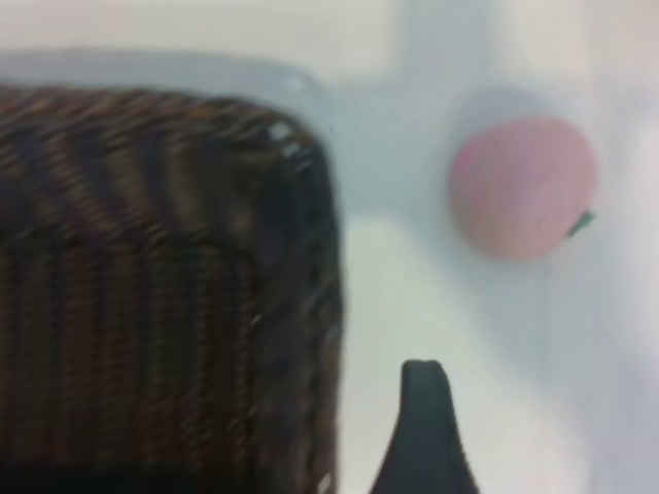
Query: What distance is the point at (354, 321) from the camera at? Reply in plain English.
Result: The camera sees the point at (354, 321) at a depth of 29.6cm.
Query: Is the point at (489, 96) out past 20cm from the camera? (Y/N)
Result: Y
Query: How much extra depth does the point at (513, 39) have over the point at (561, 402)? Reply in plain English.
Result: Taking the point at (561, 402) as the reference, the point at (513, 39) is farther away by 4.3cm.
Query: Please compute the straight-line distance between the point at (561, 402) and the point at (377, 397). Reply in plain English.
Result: Taking depth into account, the point at (561, 402) and the point at (377, 397) are 9.6cm apart.
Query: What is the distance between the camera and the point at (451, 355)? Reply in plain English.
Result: The distance from the camera to the point at (451, 355) is 28.8cm.
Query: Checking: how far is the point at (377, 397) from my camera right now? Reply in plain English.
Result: The camera is separated from the point at (377, 397) by 28.6cm.
